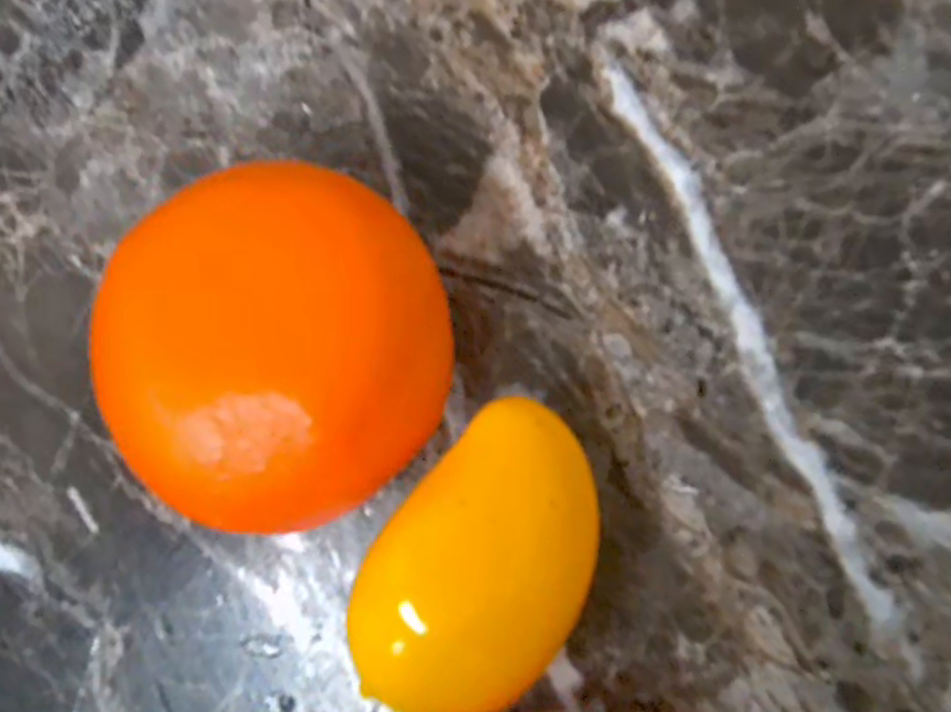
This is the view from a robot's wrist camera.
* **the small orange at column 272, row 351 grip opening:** 0.04 m
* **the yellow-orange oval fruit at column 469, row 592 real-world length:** 0.04 m
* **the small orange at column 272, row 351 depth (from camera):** 0.10 m
